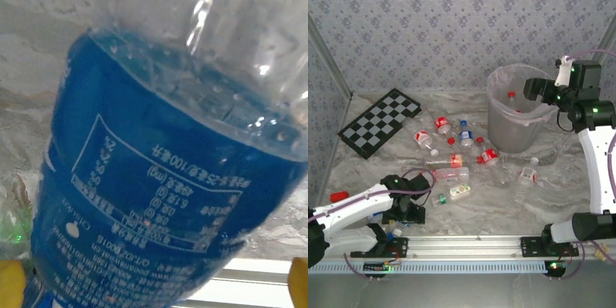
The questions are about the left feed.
jaw tip to the blue-labelled bottle at x=169, y=212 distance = 48 mm
